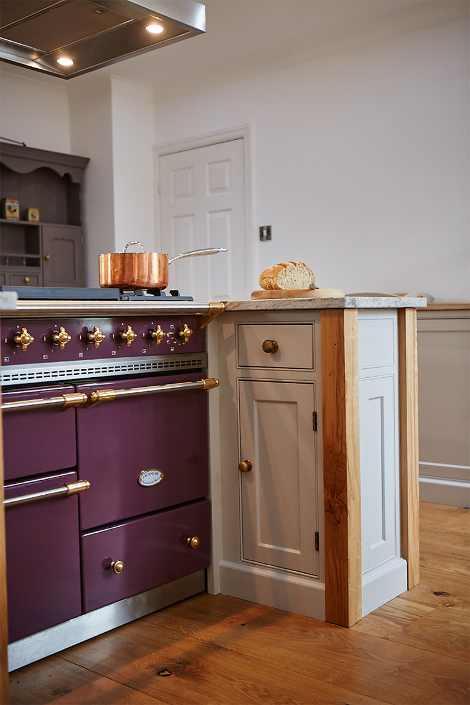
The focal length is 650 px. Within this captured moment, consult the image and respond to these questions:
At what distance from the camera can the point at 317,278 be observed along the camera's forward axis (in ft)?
13.2

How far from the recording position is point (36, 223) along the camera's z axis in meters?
4.57

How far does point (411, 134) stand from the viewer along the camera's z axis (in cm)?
360

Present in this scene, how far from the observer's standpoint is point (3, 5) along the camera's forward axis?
1.55 metres

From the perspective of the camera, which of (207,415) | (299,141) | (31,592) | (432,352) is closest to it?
(31,592)

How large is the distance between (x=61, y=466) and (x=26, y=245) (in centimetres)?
349

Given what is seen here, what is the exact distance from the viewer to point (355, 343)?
1.77 m

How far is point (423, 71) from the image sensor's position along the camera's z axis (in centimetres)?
354

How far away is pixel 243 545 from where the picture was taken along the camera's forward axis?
199 cm

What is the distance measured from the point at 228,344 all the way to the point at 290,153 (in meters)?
2.50

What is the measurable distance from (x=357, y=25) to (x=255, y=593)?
327 cm

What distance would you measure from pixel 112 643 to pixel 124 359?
746mm

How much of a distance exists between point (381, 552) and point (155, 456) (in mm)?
727

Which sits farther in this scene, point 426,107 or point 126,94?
point 126,94

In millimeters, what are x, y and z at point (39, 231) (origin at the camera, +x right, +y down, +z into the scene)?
(-1397, -868, 4625)

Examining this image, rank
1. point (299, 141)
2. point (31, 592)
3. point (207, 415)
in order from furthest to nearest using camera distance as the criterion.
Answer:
point (299, 141)
point (207, 415)
point (31, 592)

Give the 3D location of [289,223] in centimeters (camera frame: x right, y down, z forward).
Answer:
(35, -83, 417)

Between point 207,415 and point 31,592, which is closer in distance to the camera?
point 31,592

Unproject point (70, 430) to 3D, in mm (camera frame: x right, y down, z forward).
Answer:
(-412, 196, 1623)

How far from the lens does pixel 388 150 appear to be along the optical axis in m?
3.70

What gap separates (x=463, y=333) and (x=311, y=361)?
1.59 m

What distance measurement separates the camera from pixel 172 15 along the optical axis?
66.2 inches

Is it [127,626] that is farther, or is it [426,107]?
[426,107]
